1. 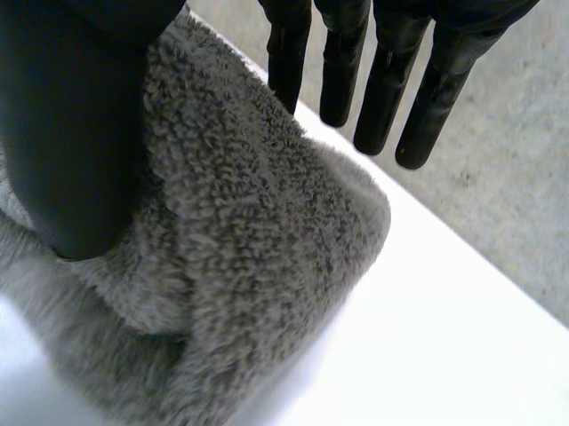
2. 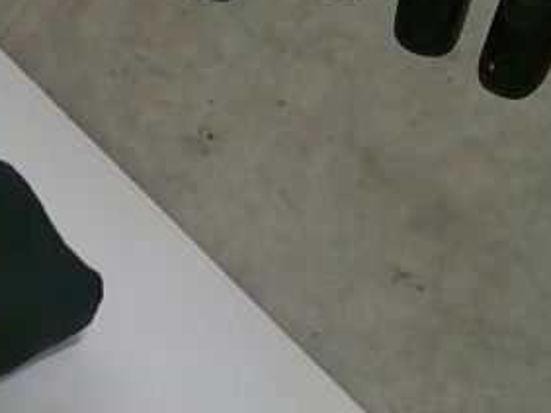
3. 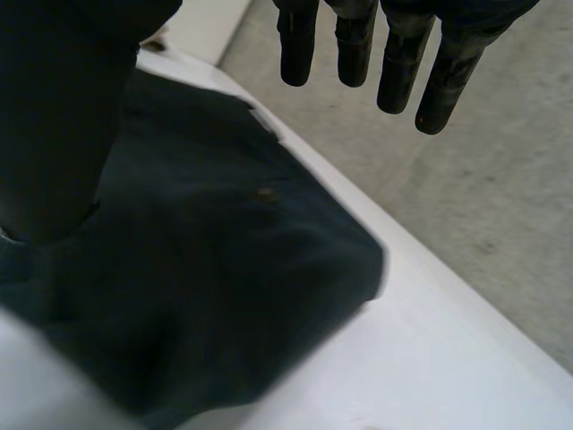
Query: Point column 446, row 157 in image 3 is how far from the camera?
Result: That's 25.9 inches.
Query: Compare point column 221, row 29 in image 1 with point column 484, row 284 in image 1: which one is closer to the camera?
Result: That's point column 484, row 284 in image 1.
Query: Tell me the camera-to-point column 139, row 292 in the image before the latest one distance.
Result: Approximately 19.7 inches.
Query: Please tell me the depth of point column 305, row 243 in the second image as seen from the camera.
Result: Somewhere near 26.5 inches.
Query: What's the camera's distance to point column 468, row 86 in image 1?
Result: About 20.8 inches.
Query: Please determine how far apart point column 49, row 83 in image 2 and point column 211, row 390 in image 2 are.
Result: Roughly 14.1 inches in a straight line.
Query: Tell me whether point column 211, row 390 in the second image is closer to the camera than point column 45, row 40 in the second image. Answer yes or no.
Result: yes
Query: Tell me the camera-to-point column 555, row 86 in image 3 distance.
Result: Point column 555, row 86 in image 3 sits about 22.3 inches away.
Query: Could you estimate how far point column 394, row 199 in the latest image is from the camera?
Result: Approximately 28.1 inches.
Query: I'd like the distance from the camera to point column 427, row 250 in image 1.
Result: Maybe 15.3 inches.
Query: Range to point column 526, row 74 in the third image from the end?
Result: Depth: 19.2 inches.
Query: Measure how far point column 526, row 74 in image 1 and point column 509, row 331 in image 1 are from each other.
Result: About 14.4 inches, straight-line.
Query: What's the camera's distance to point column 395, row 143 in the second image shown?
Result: Roughly 25.6 inches from the viewpoint.
